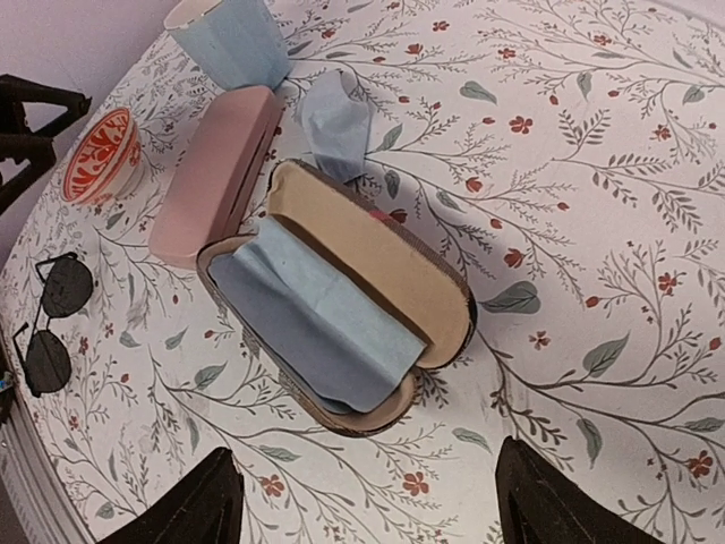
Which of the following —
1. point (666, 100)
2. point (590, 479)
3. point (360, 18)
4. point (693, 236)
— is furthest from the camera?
point (360, 18)

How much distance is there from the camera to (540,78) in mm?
249

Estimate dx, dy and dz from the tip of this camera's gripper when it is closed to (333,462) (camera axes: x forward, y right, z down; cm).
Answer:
(10.9, -1.9, 5.8)

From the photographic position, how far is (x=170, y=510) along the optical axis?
61 mm

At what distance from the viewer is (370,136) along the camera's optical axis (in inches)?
10.86

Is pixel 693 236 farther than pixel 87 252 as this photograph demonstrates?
No

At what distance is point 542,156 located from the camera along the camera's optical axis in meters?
0.228

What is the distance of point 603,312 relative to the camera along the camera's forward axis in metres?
0.185

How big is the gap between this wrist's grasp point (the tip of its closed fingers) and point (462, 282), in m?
0.097

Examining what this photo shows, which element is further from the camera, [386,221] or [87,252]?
[87,252]

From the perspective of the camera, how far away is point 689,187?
187mm

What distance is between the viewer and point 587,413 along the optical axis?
17.0 cm

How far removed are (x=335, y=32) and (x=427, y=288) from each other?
0.304m

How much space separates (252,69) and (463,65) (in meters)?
0.179

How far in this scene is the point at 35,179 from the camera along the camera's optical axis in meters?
0.154

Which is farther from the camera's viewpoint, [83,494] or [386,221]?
[83,494]

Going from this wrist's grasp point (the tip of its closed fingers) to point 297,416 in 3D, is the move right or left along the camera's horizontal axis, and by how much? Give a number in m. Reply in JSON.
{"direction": "left", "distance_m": 0.042}

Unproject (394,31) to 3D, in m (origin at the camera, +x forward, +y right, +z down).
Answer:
(0.316, 0.029, -0.225)

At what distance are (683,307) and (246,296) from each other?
0.256 m

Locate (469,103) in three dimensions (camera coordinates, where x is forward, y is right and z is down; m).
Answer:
(0.260, 0.077, -0.122)

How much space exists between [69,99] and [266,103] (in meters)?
0.156

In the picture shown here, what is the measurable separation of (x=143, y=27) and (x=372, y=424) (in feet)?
2.484

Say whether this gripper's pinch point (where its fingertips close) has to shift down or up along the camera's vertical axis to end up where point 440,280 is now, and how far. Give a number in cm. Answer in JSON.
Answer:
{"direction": "up", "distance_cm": 4.7}

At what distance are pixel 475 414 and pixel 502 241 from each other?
9.9 cm

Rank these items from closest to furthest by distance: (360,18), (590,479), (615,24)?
(590,479), (615,24), (360,18)

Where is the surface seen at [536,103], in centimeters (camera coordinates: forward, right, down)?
(24.3, 12.4, -12.0)

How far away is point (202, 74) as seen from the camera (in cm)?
40.0
